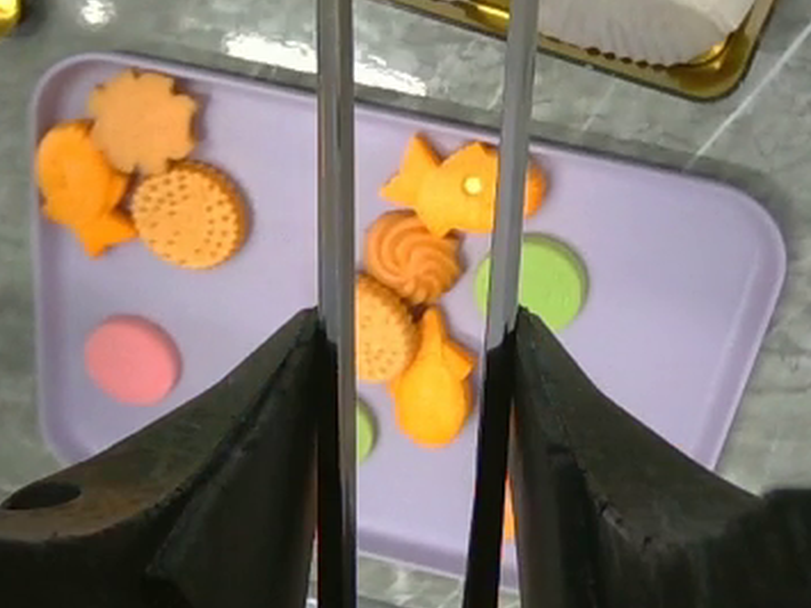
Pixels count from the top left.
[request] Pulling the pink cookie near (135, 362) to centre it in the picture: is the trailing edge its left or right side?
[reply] left
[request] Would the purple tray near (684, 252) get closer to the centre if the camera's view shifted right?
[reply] yes
